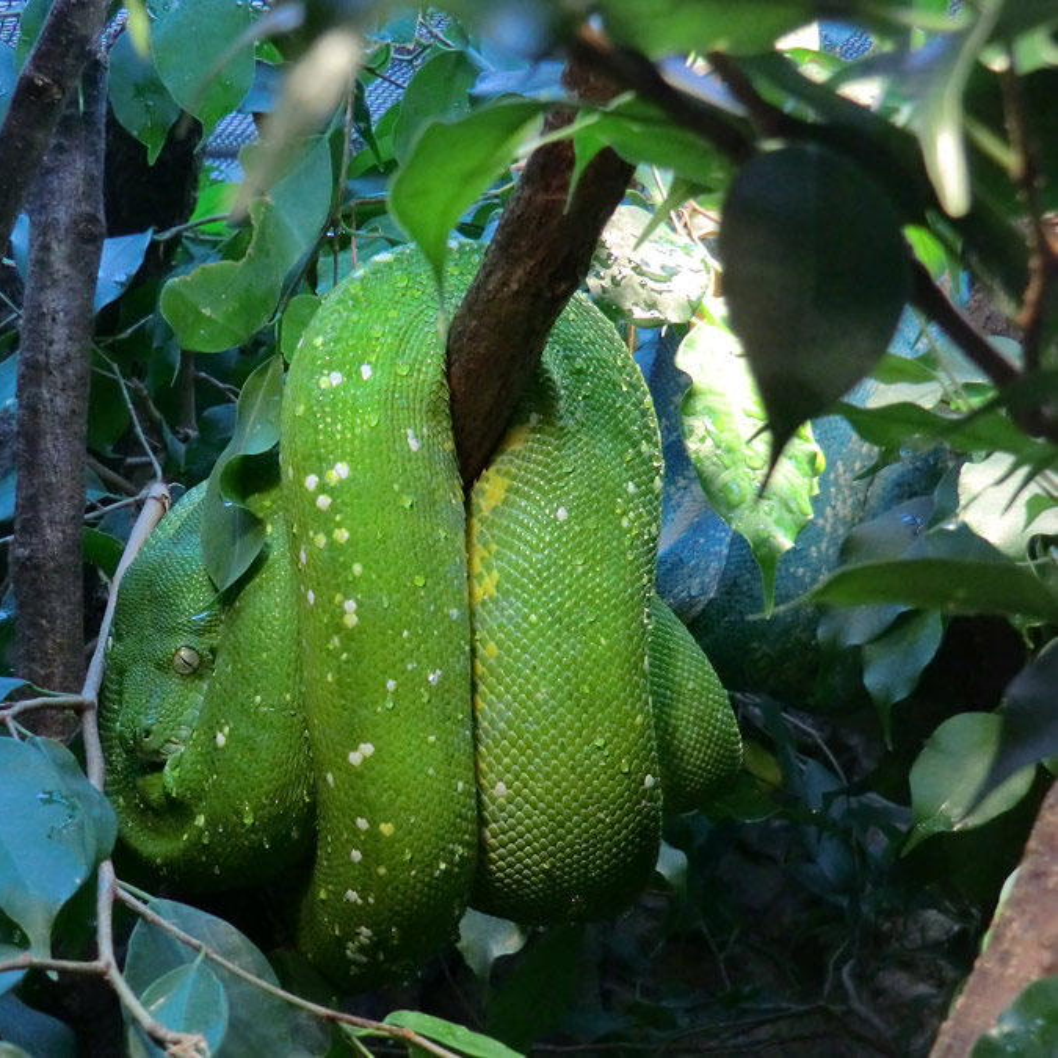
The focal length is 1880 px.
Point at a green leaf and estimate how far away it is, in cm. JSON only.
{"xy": [811, 278], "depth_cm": 38.5}
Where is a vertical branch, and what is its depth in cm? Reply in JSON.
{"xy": [57, 394], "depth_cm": 81.1}
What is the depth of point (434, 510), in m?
0.679
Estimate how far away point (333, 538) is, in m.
0.669
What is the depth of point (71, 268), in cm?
82.1
